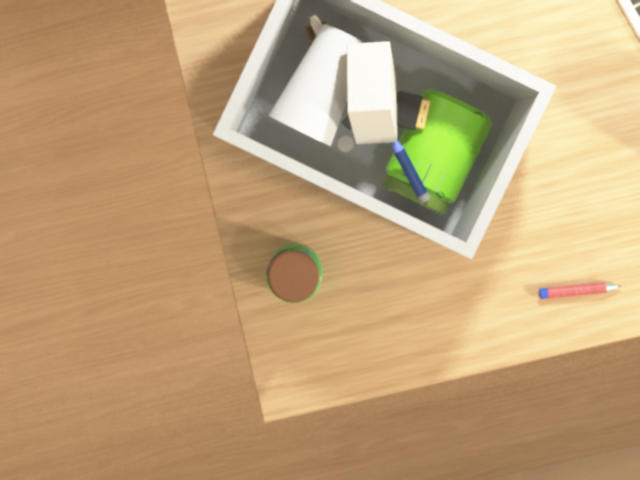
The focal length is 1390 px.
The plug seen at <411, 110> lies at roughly 1.5 meters from the camera.
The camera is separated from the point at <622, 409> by 2.6 meters.
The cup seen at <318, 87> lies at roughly 1.5 meters from the camera.
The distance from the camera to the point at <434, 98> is 1.5 meters.
